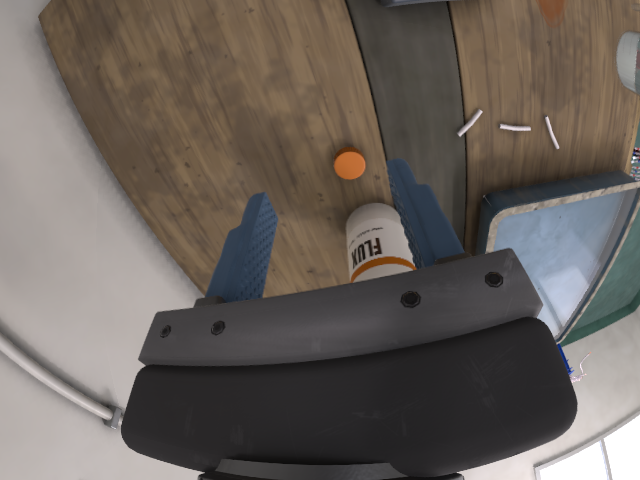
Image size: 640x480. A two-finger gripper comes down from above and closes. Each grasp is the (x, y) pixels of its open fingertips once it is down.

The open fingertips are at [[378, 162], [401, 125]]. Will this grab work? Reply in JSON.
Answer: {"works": false, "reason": "misses"}

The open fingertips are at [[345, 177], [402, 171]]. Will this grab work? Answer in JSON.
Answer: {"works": false, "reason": "finger_hits_object"}

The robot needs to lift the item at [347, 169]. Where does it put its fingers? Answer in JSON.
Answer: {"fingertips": [[326, 165], [372, 158]]}

